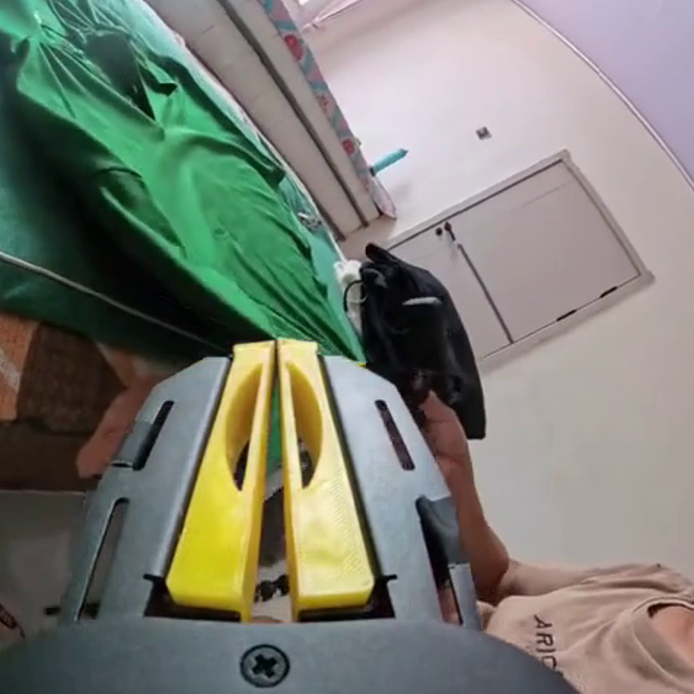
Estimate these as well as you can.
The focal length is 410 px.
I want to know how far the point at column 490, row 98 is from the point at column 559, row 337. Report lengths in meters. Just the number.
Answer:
1.99
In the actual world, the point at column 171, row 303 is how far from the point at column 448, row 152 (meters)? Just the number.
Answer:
3.24
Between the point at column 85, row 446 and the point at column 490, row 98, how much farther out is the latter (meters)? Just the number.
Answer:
2.73
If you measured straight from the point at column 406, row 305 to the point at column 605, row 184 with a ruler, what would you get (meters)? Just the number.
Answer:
2.63
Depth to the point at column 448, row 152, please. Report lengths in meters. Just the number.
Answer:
3.01
